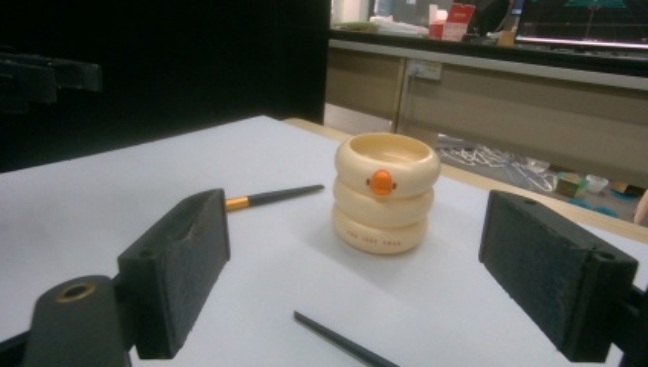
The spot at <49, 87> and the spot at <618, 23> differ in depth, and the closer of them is the spot at <49, 87>.
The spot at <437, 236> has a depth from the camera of 14.4 in.
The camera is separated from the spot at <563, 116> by 53.8 in.
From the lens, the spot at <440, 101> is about 66.3 in away.
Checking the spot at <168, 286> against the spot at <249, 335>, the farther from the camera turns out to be the spot at <249, 335>.
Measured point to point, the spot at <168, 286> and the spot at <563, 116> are 66.3 in apart.
